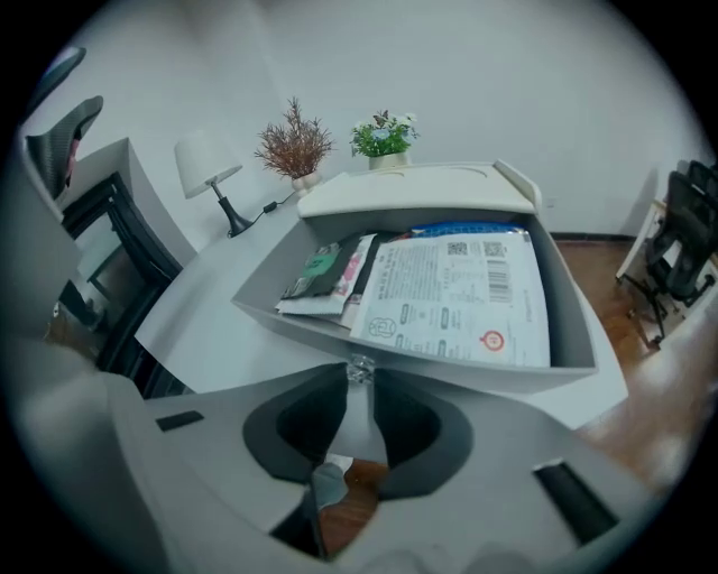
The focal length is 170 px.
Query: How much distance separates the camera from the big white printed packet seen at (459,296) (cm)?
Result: It's roughly 9.2cm from the lens.
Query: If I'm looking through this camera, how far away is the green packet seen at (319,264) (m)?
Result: Roughly 0.169m from the viewpoint.
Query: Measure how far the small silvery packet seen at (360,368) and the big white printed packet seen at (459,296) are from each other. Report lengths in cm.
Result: Somewhere around 8.1cm.
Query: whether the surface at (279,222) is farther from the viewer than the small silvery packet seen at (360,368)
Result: yes
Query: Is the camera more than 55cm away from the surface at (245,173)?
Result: yes
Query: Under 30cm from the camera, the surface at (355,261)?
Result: yes
